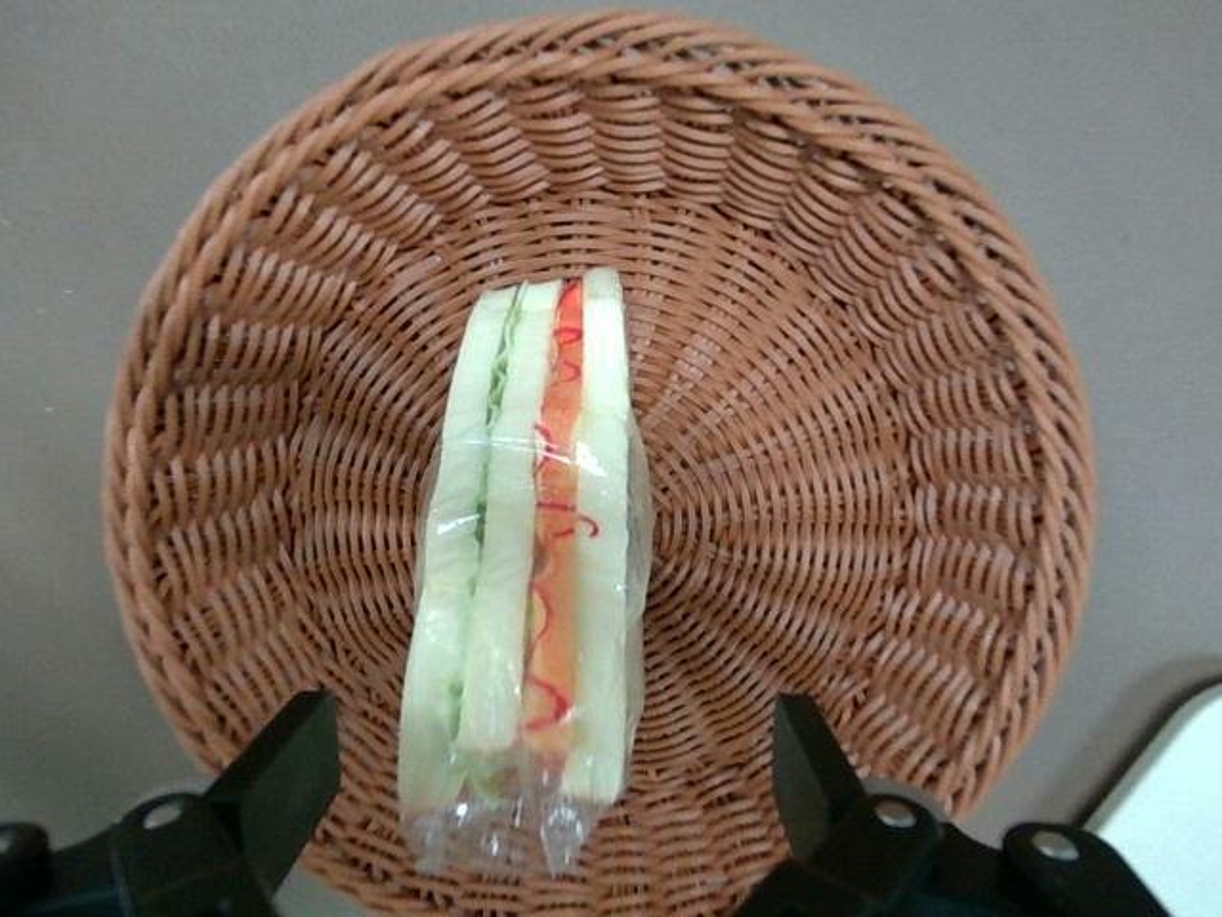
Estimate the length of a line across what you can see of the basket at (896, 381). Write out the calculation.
True span ~ 28.4 cm
Opposite edges: (107, 464), (1093, 464)
Span in the image = 1093 - 107 = 986 px
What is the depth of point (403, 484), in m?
0.260
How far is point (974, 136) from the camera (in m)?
0.246
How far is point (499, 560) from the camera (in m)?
0.169
